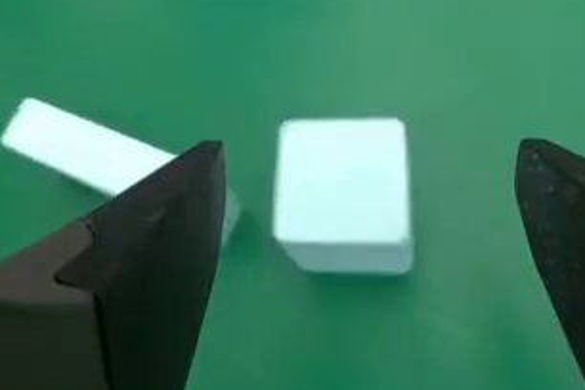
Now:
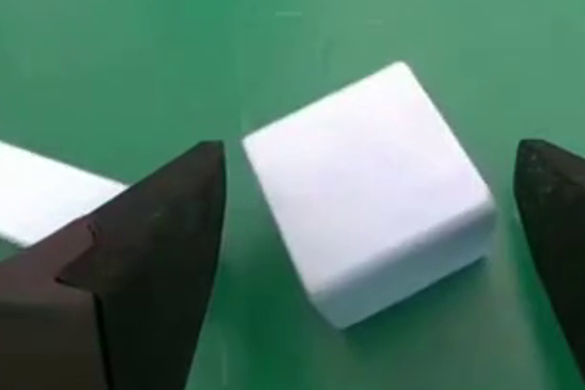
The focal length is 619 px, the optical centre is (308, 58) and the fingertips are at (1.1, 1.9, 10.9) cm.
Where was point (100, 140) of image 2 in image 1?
[166, 122]
